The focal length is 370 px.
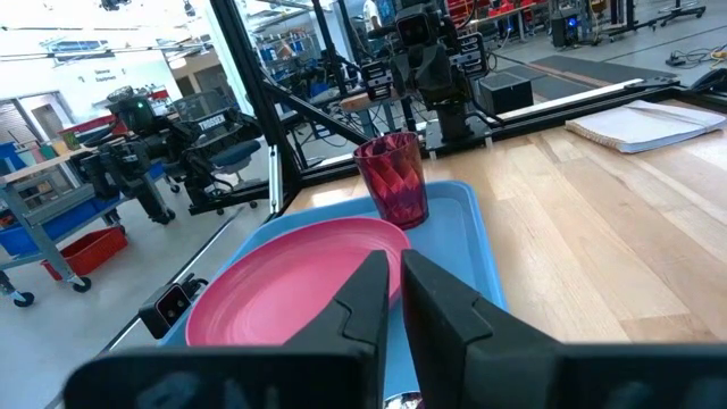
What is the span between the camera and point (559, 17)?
4836 mm

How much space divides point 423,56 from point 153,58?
5752 mm

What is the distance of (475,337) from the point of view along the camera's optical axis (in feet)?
0.197

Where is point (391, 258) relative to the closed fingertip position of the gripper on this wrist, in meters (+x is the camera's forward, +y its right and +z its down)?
(0.314, 0.022, 0.042)

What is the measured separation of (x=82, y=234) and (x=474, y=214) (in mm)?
4249

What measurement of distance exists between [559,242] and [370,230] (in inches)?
8.45

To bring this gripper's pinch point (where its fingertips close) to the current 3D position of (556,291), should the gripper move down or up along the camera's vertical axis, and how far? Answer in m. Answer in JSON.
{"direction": "down", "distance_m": 0.058}

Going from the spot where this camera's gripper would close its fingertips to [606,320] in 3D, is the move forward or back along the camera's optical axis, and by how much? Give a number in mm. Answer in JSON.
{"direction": "forward", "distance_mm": 174}

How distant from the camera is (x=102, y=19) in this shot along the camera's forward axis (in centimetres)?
480.5

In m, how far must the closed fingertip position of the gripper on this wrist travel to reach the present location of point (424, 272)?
0.020

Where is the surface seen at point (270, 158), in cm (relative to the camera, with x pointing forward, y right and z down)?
(80.9, -20.1, -10.3)

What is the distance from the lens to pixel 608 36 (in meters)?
4.782

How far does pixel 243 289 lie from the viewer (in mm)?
459

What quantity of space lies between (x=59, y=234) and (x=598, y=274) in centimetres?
373.7

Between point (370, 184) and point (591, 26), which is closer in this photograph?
point (370, 184)

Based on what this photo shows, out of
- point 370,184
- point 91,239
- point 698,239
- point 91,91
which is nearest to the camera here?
point 698,239

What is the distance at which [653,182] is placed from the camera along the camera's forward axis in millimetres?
429

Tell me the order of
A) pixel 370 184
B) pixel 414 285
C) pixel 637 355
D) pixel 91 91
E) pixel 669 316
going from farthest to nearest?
pixel 91 91 > pixel 370 184 > pixel 669 316 > pixel 414 285 > pixel 637 355

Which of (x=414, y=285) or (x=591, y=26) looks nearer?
(x=414, y=285)

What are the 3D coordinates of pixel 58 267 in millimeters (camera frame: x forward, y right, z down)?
(2892, -2407, 490)

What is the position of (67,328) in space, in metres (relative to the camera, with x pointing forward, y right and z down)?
(2.429, -1.961, 0.819)

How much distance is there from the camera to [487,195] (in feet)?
1.738

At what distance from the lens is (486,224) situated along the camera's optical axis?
46.2cm

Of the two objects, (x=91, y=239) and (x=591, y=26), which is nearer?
(x=91, y=239)

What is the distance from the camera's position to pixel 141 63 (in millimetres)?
5058

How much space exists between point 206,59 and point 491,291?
5.656 m

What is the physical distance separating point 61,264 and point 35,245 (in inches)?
8.65
